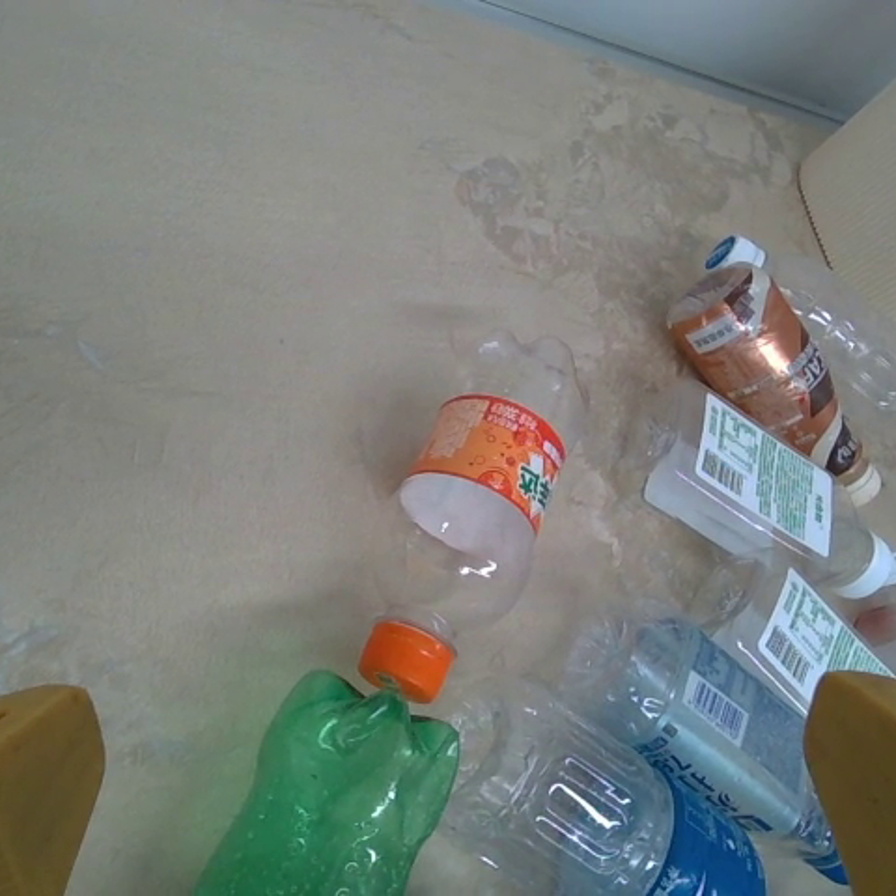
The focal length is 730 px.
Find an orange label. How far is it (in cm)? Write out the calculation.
Position in the image: (490, 439)
Endpoints: (436, 427), (555, 480)
Apparent size = √((555 − 436)² + (480 − 427)²) = 130 px
Physical size ≈ 5.2 cm
Depth = focal length × physical size ÷ apparent size = 730 × 5.2 ÷ 130 = 29.2 cm
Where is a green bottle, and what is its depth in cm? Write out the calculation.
Position in the image: (353, 784)
Endpoints: (256, 775), (418, 848)
Apparent size = √((418 − 256)² + (848 − 775)²) = 178 px
Physical size ≈ 5.3 cm
Depth = focal length × physical size ÷ apparent size = 730 × 5.3 ÷ 178 = 21.7 cm
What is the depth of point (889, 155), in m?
0.521
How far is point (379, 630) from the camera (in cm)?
25.6
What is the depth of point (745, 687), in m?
0.299
